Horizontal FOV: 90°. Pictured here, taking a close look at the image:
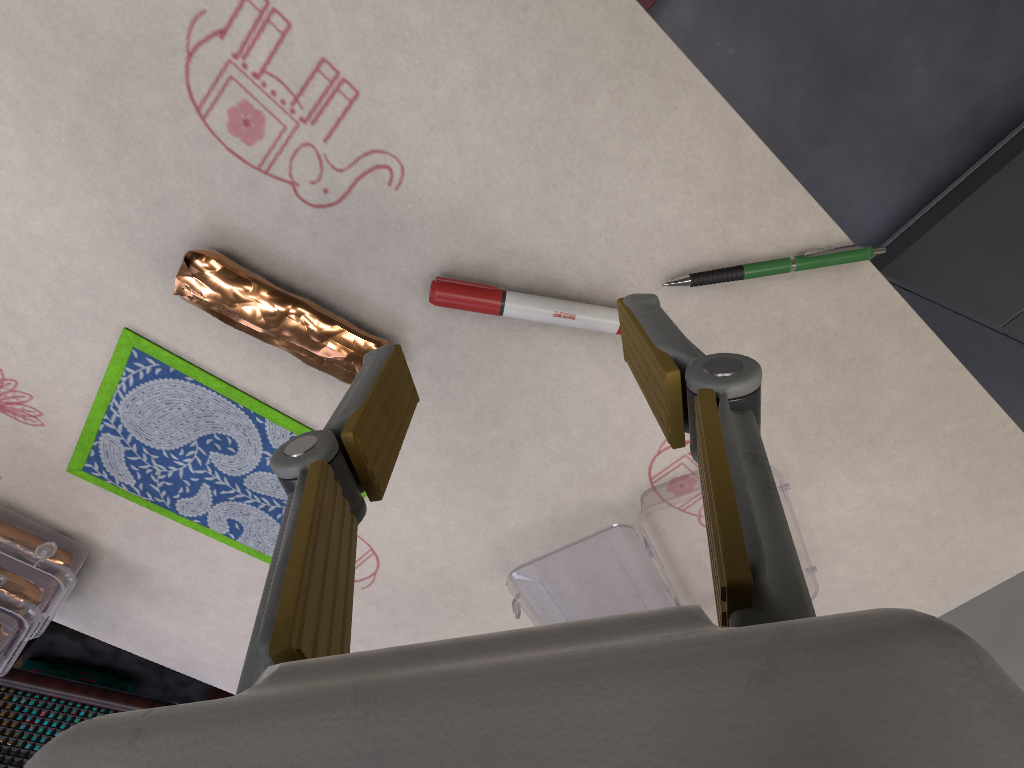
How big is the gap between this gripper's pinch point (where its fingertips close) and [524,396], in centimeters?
21.4

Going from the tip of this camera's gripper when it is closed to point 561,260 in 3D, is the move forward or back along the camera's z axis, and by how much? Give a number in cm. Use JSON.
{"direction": "forward", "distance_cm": 16.5}

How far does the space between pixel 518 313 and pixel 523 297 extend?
1.1 cm

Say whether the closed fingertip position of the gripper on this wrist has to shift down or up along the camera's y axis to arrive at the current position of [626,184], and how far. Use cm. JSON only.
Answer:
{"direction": "up", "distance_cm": 11.9}

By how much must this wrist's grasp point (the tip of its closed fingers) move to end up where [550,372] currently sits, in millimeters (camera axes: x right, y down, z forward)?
(28, -4, 204)

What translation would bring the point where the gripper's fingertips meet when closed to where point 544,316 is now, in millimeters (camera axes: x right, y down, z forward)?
(21, -40, 165)

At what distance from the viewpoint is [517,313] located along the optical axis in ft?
1.105

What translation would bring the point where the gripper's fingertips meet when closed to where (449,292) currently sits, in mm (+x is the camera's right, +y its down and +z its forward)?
(-41, -55, 158)

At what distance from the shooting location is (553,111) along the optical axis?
29.6 centimetres

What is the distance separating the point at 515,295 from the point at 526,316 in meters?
0.016

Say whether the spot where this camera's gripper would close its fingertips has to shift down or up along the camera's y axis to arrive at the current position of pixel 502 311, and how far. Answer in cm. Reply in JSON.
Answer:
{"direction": "up", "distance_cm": 4.3}

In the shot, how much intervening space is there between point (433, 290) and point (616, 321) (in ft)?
0.400

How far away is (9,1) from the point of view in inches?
10.74

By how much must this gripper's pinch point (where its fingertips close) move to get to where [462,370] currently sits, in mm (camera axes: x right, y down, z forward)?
(-37, -6, 203)

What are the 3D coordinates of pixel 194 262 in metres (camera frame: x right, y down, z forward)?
(-0.196, -0.075, 0.317)

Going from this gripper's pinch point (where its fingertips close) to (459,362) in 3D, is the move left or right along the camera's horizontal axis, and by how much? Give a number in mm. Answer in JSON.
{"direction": "left", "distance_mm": 39}

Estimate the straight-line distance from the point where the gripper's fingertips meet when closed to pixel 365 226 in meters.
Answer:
0.205

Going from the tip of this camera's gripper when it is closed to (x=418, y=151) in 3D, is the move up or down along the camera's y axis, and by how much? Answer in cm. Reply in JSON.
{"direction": "up", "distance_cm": 13.5}

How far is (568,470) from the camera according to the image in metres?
0.419

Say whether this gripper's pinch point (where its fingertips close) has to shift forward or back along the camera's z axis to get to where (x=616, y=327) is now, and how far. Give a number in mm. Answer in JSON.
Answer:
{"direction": "forward", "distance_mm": 169}
